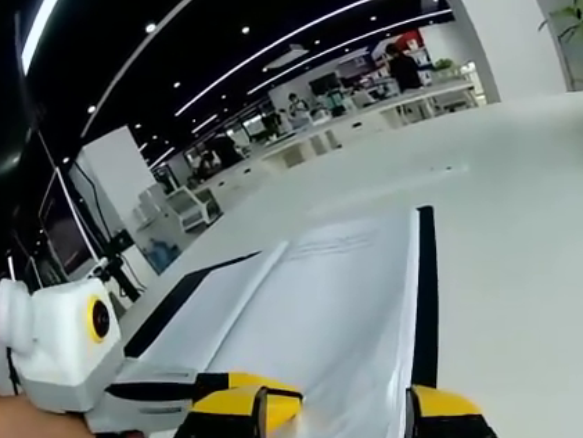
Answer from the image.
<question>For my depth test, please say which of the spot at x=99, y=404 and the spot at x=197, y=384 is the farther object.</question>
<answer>The spot at x=197, y=384</answer>
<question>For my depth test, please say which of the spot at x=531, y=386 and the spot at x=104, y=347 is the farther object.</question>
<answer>The spot at x=104, y=347</answer>
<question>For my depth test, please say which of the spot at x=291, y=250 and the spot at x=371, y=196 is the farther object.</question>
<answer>The spot at x=371, y=196</answer>
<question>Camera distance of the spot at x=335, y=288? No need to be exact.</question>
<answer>26 cm</answer>
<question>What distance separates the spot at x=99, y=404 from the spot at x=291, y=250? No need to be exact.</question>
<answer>29 cm</answer>
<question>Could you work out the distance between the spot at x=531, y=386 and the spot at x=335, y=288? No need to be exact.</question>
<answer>18 cm</answer>
